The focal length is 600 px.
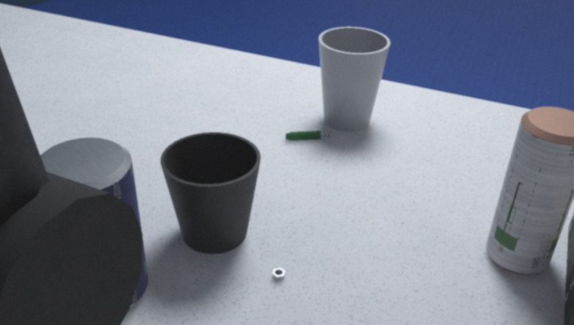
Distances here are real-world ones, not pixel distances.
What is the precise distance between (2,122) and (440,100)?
2.011 ft

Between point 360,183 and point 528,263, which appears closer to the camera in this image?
point 528,263

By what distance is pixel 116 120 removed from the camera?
2.289 feet

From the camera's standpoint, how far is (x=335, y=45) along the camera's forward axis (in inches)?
27.22

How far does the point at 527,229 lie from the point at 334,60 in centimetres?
26.9

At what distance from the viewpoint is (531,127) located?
44.2cm

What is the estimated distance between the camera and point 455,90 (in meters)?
2.137

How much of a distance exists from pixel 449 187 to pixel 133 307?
0.326 meters

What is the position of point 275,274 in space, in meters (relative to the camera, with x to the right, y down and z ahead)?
(-0.009, 0.091, 0.493)

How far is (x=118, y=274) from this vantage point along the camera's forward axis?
0.306 m

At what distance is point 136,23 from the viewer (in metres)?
2.590

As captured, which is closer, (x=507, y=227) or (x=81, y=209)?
(x=81, y=209)

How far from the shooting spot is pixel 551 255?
496 mm

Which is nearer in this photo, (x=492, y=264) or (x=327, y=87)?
(x=492, y=264)

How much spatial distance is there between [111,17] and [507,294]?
97.11 inches

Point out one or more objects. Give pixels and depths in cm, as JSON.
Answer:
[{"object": "nut", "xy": [278, 276], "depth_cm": 48.5}, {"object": "plug", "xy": [306, 135], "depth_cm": 66.7}, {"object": "can", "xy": [539, 188], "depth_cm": 45.2}, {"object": "cup", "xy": [351, 75], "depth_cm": 64.2}]

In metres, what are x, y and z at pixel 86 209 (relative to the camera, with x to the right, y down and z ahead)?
(-0.090, 0.021, 0.269)

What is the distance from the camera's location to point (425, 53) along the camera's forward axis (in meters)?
2.403
